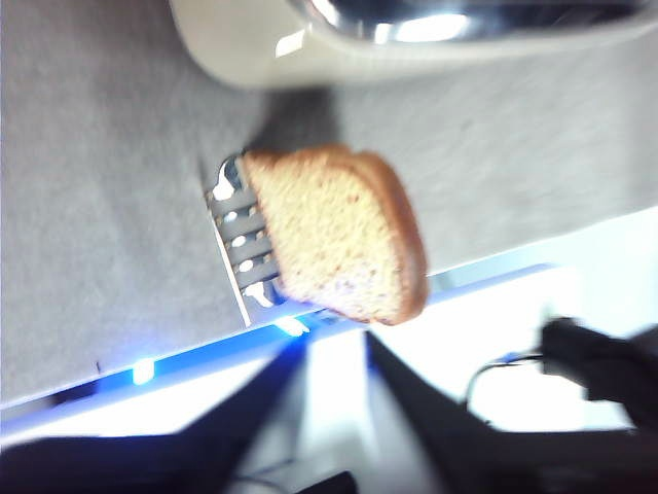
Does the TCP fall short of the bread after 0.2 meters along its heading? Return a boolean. False
